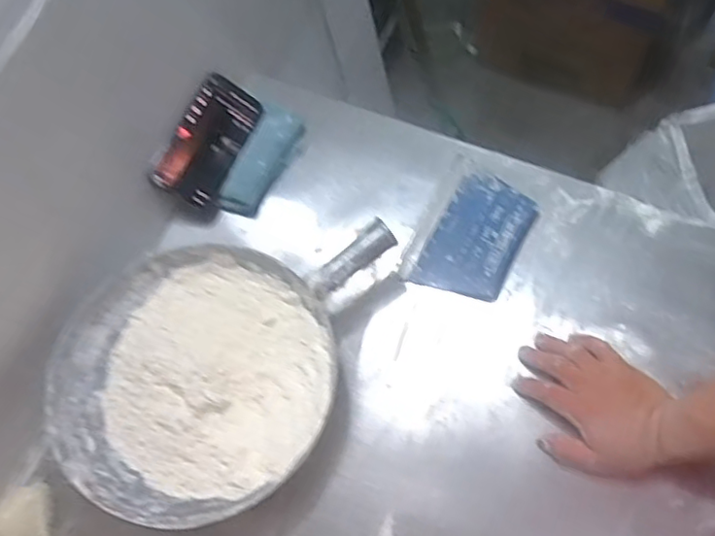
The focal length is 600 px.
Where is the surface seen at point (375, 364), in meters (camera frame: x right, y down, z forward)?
(0.022, 0.102, 0.643)

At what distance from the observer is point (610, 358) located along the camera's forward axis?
0.580 meters

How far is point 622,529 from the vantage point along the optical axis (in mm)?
547

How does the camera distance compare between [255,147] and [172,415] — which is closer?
[172,415]

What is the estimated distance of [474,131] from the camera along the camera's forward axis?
5.273 ft

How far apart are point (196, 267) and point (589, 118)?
1.257 m

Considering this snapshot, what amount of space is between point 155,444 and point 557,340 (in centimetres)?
40.3

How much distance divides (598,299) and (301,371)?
324mm

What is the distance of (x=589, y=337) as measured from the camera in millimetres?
597

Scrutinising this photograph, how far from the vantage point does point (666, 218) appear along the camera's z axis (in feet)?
2.068

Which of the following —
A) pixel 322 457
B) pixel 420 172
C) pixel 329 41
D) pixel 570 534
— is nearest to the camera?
pixel 570 534

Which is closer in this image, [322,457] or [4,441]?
[322,457]

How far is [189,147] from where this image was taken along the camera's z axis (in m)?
0.690

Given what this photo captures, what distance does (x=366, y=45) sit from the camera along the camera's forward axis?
976 millimetres

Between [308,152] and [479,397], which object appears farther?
[308,152]

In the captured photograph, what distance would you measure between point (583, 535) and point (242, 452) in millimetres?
338

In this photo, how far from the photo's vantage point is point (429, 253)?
66.4cm

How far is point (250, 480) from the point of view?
581 mm

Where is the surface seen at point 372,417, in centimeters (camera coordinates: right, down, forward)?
(1.8, 15.3, 62.5)

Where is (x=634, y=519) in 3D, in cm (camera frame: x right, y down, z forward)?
(26.9, 24.7, 54.6)

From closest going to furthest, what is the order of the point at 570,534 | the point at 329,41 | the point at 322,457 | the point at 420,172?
the point at 570,534
the point at 322,457
the point at 420,172
the point at 329,41

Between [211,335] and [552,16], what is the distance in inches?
42.91

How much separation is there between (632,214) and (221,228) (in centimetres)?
47.5
